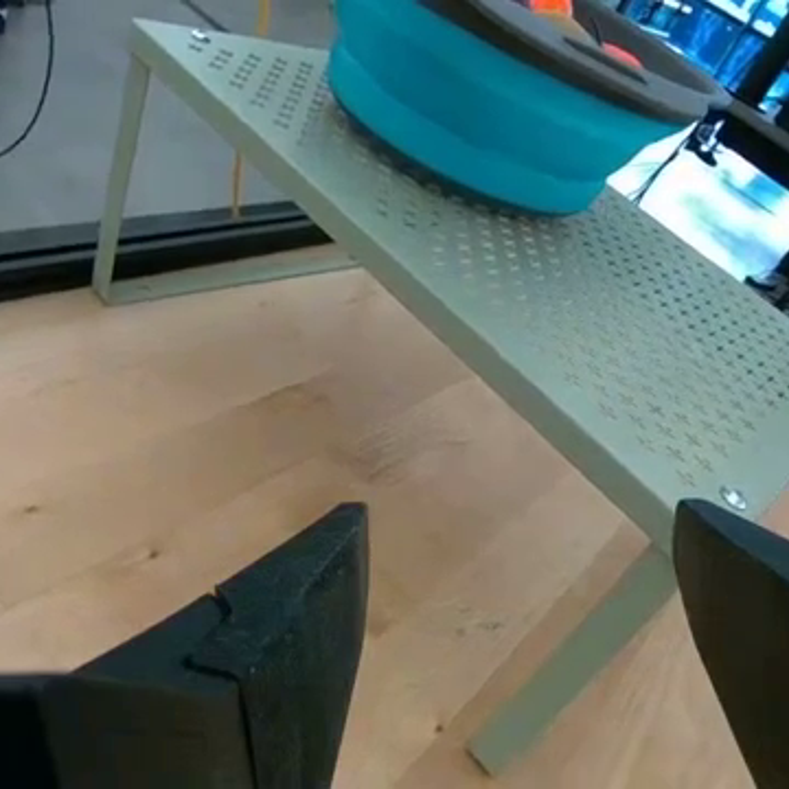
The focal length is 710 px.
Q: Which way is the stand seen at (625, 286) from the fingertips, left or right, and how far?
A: right 2.5 inches
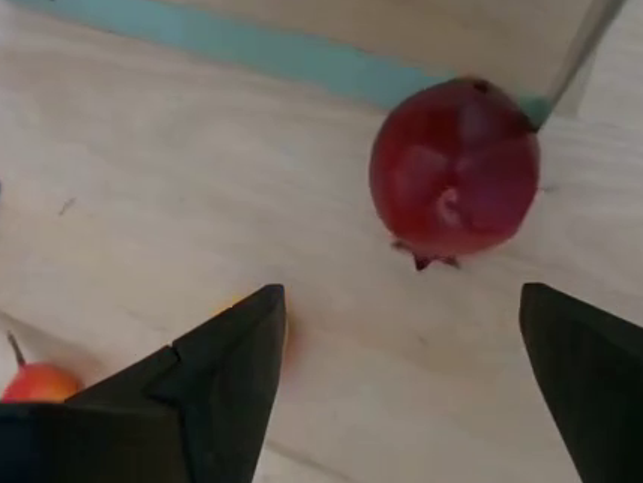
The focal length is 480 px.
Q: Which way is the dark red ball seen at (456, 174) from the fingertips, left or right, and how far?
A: right 0.6 inches
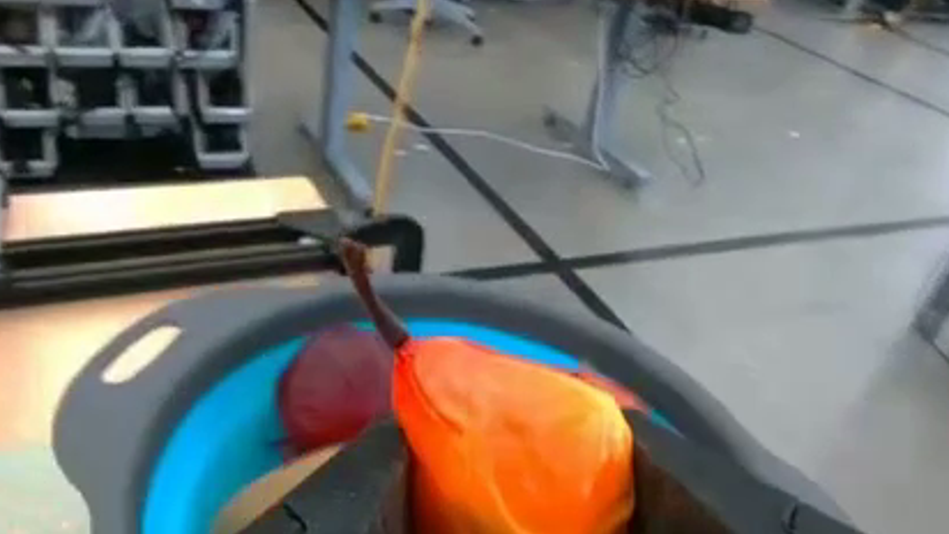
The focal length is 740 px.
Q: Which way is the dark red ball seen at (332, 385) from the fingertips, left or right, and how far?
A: left 1.7 inches
